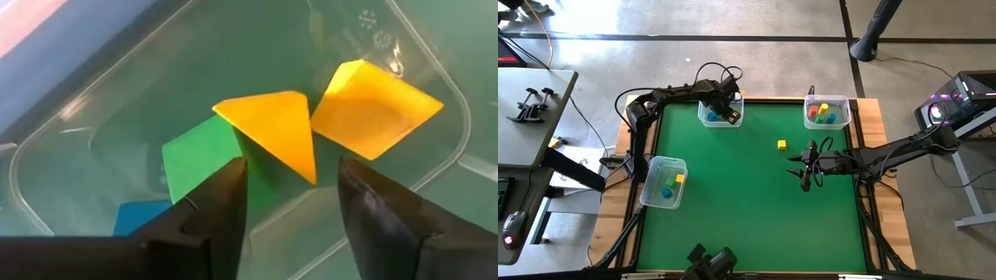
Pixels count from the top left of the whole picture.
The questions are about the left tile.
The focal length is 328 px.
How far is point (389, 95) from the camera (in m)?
0.108
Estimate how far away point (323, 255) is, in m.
0.140
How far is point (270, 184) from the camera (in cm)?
13.5
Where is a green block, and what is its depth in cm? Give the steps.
Position in the image: (198, 159)
Endpoints: (166, 176), (232, 129)
Size in pixels = sqrt((232 - 166)^2 + (176 - 129)^2) = 81 px
True size: about 3.1 cm
Depth = focal length * true size / size in pixels = 328 * 3.1 / 81 = 12.6 cm
